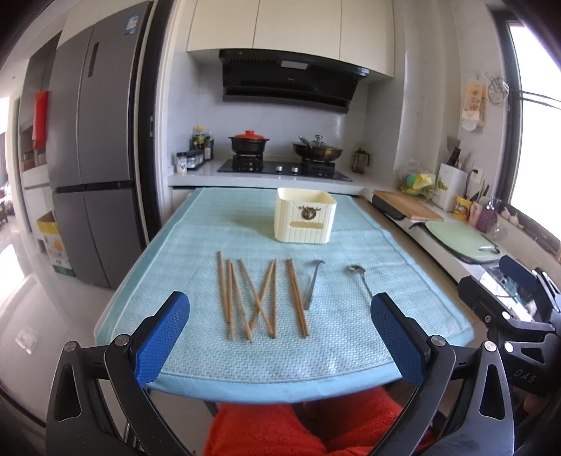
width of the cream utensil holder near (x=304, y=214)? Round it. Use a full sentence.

The breadth of the cream utensil holder near (x=304, y=214) is about 6 in.

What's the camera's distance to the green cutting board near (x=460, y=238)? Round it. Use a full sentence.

In camera coordinates, the green cutting board near (x=460, y=238) has a depth of 23 in.

